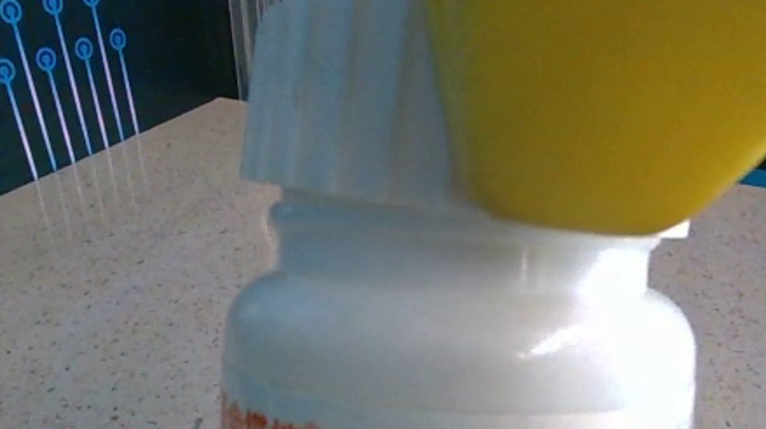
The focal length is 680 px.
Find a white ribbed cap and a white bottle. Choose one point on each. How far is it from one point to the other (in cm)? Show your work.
White ribbed cap: at (346, 121), depth ≈ 4.9 cm
White bottle: at (454, 426), depth ≈ 4.6 cm
Offset across the image ≈ 2.3 cm
Depth offset = 4.9 - 4.6 = 0.3 cm
Distance = sqrt(offset across the image^2 + depth offset^2) = sqrt(2.3^2 + 0.3^2) = 2.3 cm
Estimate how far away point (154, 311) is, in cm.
38.1
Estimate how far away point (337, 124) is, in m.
0.049
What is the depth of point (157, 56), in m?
0.623
